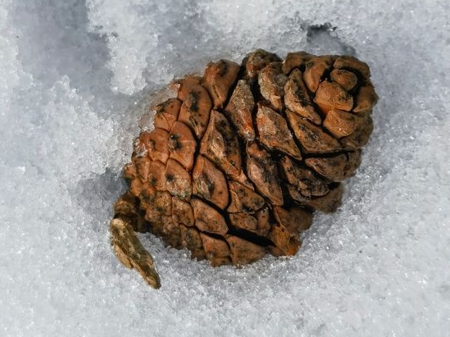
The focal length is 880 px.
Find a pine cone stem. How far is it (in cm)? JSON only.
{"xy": [133, 251], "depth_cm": 18.3}
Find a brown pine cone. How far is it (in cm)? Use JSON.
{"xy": [244, 158], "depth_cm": 17.4}
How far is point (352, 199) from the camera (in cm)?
20.0
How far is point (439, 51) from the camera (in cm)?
19.7
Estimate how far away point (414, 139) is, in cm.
19.8
